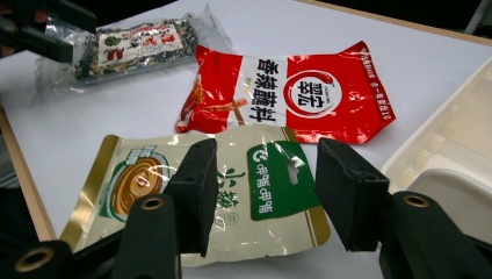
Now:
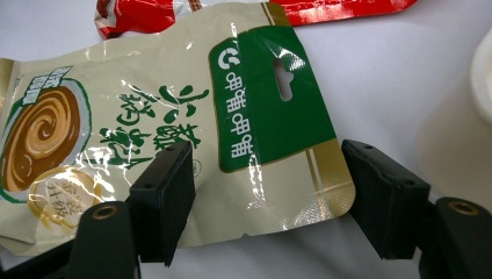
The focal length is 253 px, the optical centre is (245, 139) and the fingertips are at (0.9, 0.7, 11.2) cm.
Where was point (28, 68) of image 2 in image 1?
[127, 142]
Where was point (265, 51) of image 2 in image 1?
[282, 155]
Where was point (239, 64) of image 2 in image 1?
[266, 160]
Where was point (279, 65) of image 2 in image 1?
[290, 164]
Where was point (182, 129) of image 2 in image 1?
[226, 194]
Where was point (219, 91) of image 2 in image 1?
[252, 174]
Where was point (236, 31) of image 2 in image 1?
[265, 141]
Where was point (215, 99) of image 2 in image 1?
[249, 178]
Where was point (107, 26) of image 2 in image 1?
[183, 125]
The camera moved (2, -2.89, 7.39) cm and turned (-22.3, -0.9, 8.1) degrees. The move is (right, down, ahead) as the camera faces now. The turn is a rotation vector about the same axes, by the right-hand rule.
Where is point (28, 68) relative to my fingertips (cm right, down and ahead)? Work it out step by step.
In image 1: (127, 142)
Lens distortion: small
Without the rotation = (127, 142) rotated by (22.3, 0.9, -8.1) degrees = (119, 58)
Shift in x = 119 − 28 = 91 px
Pixels from centre = 119 − 245 = -126 px
Depth = (focal length × move right − pixels from centre × move ahead) / shift = (253 × 2 − (-126) × 7.39) / 91 = (506 − (-931.14)) / 91 = 1437.14 / 91 = 15.8 cm
Right of the camera ≈ -13.7 cm
Down from the camera ≈ -4.5 cm
From the fingertips = (right, down, depth) − fingertips = (-13.7, -4.5, 15.8) − (0.9, 0.7, 11.2) = (-14.6, -5.2, 4.6) cm
Between the fingers? no
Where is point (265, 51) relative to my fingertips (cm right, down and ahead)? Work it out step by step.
In image 1: (282, 155)
Lens distortion: small
Without the rotation = (282, 155) rotated by (22.3, 0.9, -8.1) degrees = (283, 47)
Shift in x = 283 − 265 = 18 px
Pixels from centre = 283 − 245 = 38 px
Depth = (focal length × move right − pixels from centre × move ahead) / shift = (253 × 2 − 38 × 7.39) / 18 = (506 − 280.82) / 18 = 225.18 / 18 = 12.5 cm
Right of the camera = (x − centre x) × depth / focal length = (265 − 245) × 12.5 / 253 = 1.0 cm
Down from the camera = (y − centre y) × depth / focal length = (51 − 139) × 12.5 / 253 = -4.3 cm
From the fingertips = (right, down, depth) − fingertips = (1.0, -4.3, 12.5) − (0.9, 0.7, 11.2) = (0.1, -5.0, 1.3) cm
Between the fingers? no
